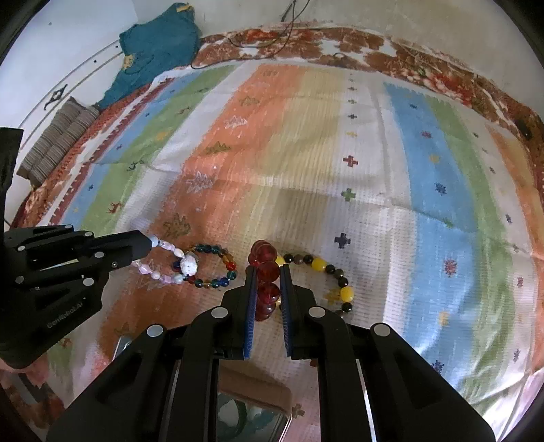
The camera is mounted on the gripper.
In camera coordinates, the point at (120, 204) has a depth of 26.4 cm.
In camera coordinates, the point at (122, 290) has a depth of 19.5 cm.
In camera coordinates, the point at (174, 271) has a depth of 20.9 cm.
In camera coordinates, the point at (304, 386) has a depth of 14.2 cm.
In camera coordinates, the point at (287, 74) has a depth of 40.1 cm.
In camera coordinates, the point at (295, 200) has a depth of 23.4 cm.
